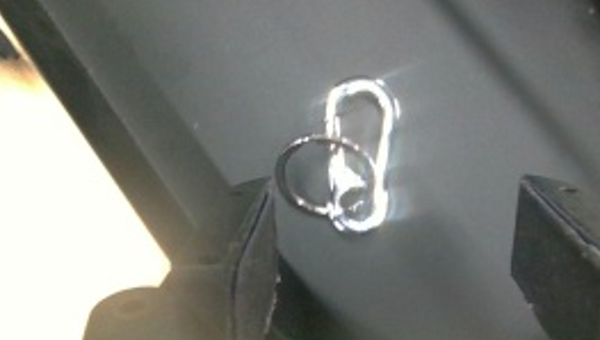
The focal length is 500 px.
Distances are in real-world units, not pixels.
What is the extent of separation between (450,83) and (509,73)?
1.9cm

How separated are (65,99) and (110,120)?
0.020 meters

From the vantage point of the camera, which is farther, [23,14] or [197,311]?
[23,14]

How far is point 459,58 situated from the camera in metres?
0.156

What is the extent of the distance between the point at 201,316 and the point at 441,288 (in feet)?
0.332

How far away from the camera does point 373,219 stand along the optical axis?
0.512ft

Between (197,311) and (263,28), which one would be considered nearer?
(197,311)

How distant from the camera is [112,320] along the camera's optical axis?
0.226 ft

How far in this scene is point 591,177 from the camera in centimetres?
14.9

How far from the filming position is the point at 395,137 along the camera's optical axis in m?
0.157

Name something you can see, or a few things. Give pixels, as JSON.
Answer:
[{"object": "ring", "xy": [311, 172]}]

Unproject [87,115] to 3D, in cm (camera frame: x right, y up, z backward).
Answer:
(-6.1, 1.6, -15.1)

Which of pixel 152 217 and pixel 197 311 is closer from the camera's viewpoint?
pixel 197 311

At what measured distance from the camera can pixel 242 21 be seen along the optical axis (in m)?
0.164

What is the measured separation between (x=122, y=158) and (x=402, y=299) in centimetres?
9.6

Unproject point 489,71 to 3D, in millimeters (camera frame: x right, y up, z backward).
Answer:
(61, 32, -155)

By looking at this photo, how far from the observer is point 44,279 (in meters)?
0.167

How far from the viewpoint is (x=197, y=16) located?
166 millimetres
